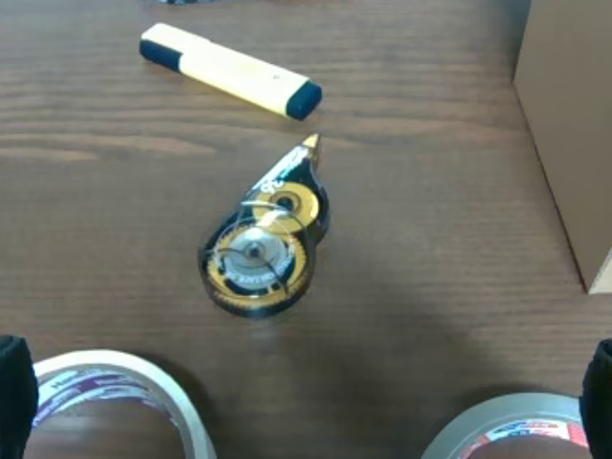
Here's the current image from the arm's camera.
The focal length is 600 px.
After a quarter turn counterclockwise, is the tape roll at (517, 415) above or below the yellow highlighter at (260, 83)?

above

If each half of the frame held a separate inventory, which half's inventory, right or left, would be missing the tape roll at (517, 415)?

left

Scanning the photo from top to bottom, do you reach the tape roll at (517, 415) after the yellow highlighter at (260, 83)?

yes

